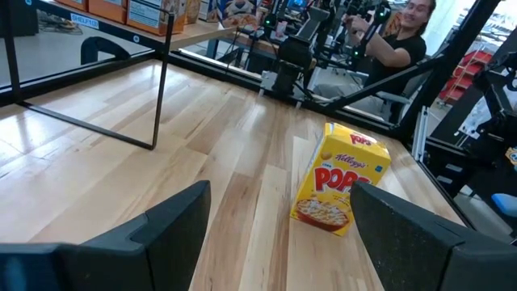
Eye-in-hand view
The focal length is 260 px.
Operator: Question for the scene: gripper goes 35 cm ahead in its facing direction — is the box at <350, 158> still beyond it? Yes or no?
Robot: No
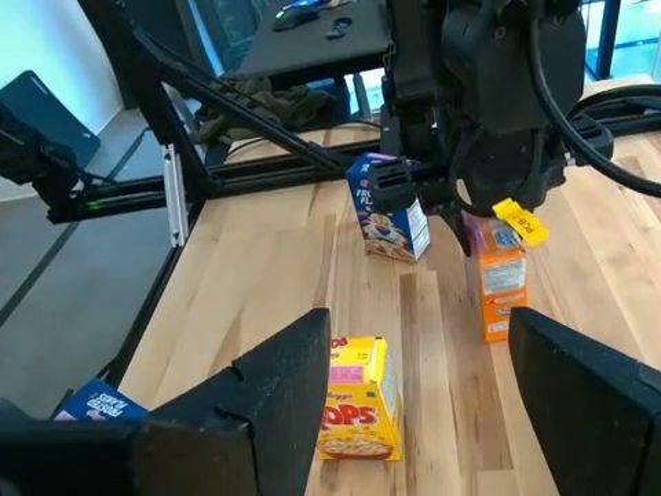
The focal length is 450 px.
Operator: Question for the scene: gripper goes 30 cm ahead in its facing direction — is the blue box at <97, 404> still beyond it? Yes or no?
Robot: No
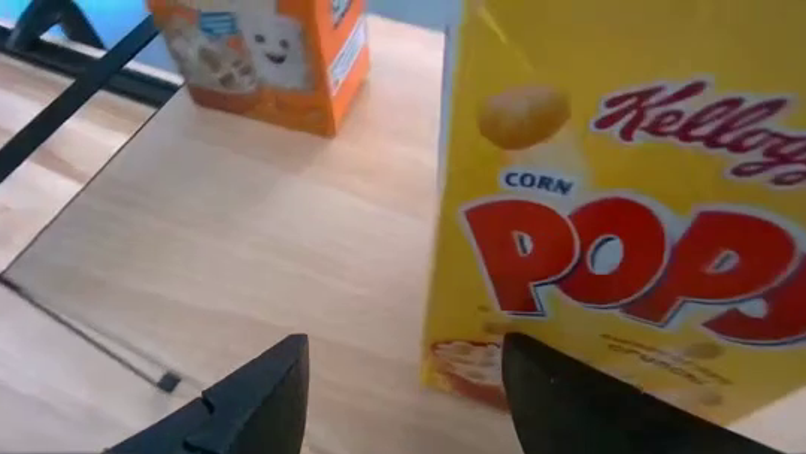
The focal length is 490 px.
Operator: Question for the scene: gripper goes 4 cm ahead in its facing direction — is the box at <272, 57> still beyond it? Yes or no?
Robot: Yes
